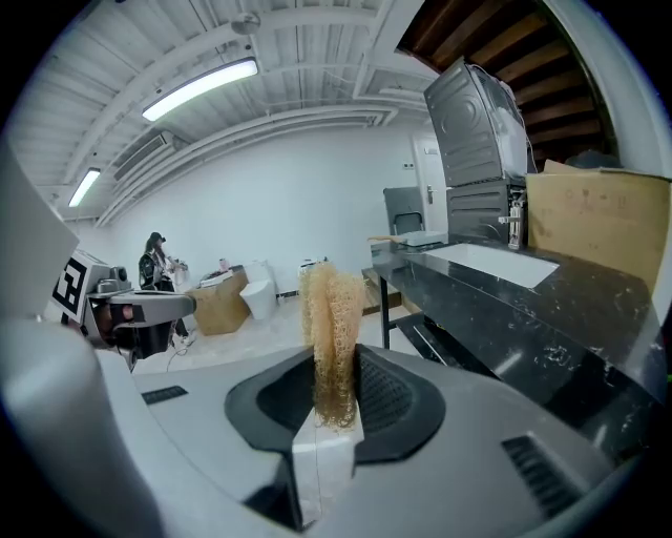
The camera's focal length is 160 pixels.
Tell me the depth offset from the surface at (x=272, y=153) to the surface at (x=427, y=157). Report lengths in meters.
0.31 meters.
Report the point-to-point distance between the surface at (x=243, y=205) and the surface at (x=251, y=194). Report lengths in meters.
0.21 meters.
How far is the surface at (x=251, y=194) from me, looking through this camera? Report lengths in meters.
2.12 meters.
